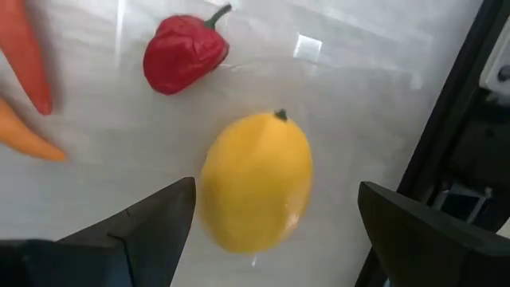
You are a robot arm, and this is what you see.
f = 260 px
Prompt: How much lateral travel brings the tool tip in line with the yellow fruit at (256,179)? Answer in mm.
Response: left 11

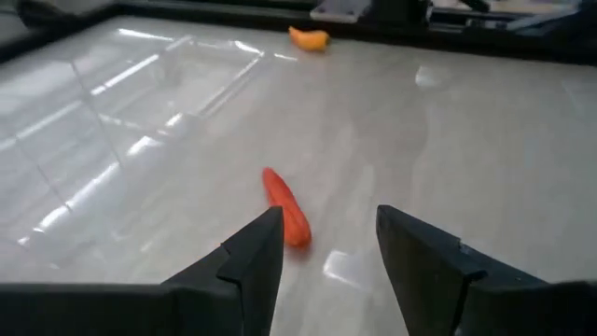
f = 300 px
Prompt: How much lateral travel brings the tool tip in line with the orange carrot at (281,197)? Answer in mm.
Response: left 20

